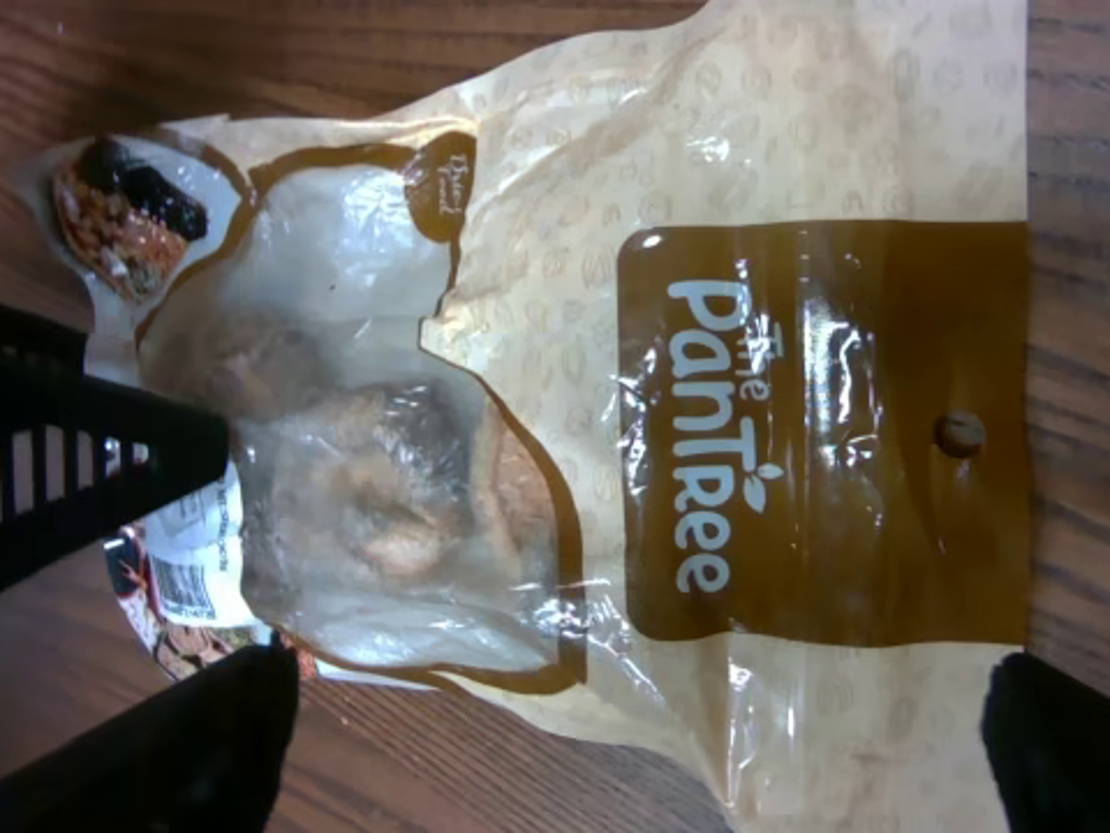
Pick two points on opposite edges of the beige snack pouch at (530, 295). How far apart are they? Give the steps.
Physical size ≈ 14.1 cm
Edge pixels: (530, 54), (530, 720)
Size in pixels = 720 - 54 = 666 px
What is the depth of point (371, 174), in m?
0.164
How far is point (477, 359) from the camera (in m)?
0.144
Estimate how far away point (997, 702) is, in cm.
9.3
